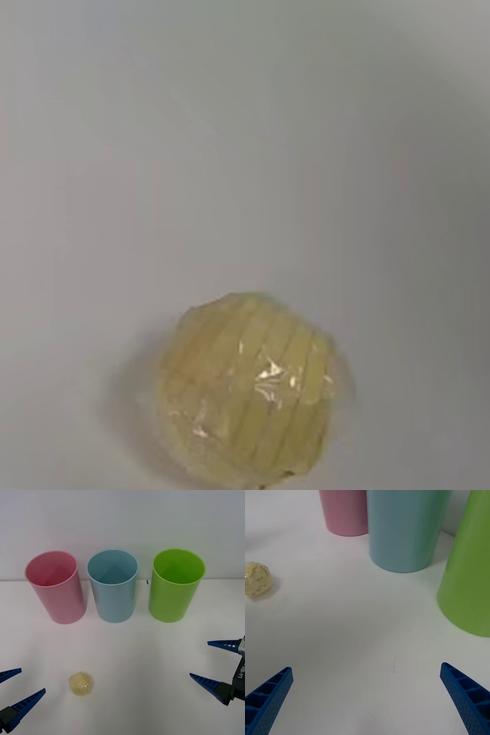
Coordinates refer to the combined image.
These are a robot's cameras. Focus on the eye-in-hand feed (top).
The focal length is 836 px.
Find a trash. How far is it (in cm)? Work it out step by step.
Pixel: (251, 388)
Endpoints: (184, 471), (305, 320)
Apparent span = √((305 - 184)² + (471 - 320)²) = 193 px
Actual span ≈ 6.7 cm
Depth = focal length × actual span / apparent span = 836 × 6.7 / 193 = 29.0 cm
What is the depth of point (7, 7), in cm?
43.8
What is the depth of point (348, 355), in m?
0.363
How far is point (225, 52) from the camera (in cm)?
46.7
